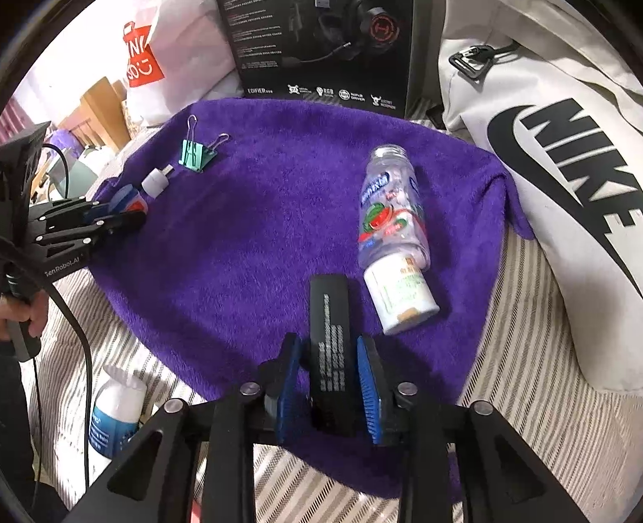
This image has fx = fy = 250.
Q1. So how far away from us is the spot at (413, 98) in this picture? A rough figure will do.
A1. Approximately 8in

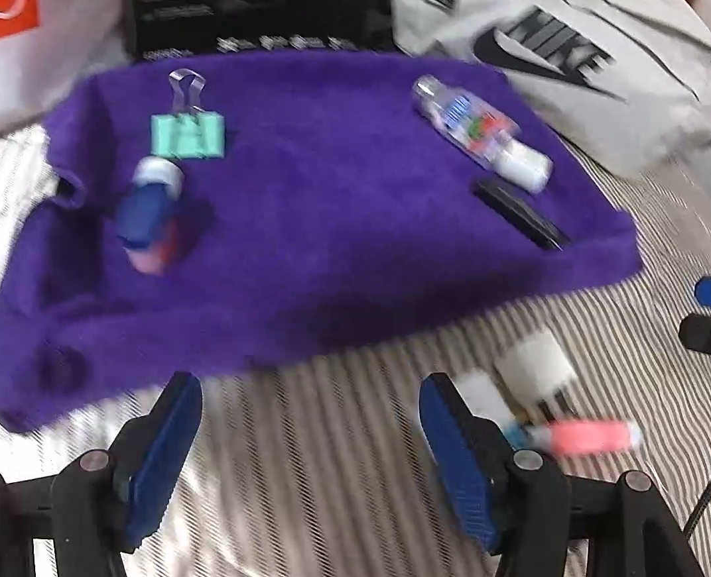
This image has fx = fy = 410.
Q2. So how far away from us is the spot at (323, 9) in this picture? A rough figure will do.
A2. Approximately 11in

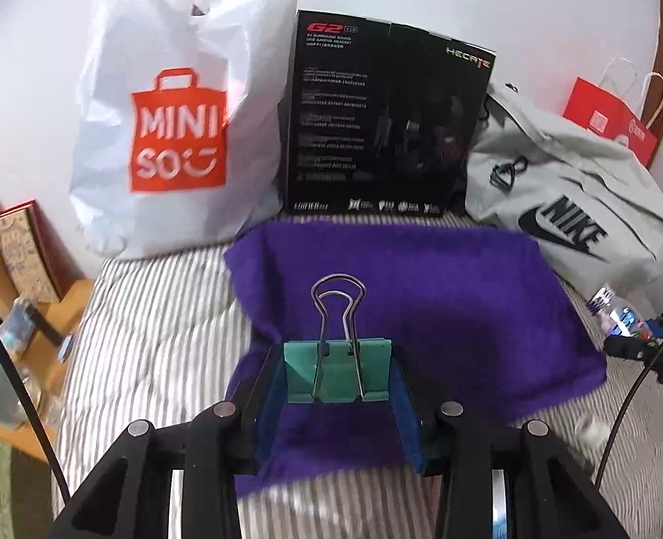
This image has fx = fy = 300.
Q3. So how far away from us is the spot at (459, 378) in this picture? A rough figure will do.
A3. Approximately 9in

